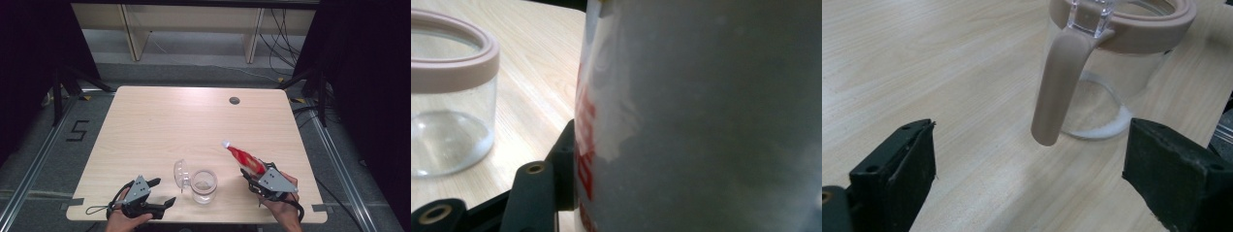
Question: Report the depth value at the beige handle near x=1059, y=83.
1. 0.062 meters 2. 0.128 meters 3. 0.089 meters 4. 0.043 meters
Answer: 2

Question: Distance of the jar near x=1108, y=72 from the lens?
1. 0.076 meters 2. 0.108 meters 3. 0.054 meters 4. 0.152 meters
Answer: 4

Question: How far does pixel x=1024, y=50 lie from the point of view of this shot?
1. 0.065 meters 2. 0.132 meters 3. 0.032 meters 4. 0.268 meters
Answer: 4

Question: What's the distance to pixel x=1108, y=164 from the camera position?
1. 0.302 meters 2. 0.182 meters
Answer: 2

Question: What is the range offset of pixel x=959, y=106 behind pixel x=1089, y=212?
1. 0.098 meters 2. 0.046 meters 3. 0.010 meters 4. 0.021 meters
Answer: 2

Question: Camera distance of pixel x=945, y=186?
1. 0.082 meters 2. 0.155 meters
Answer: 2

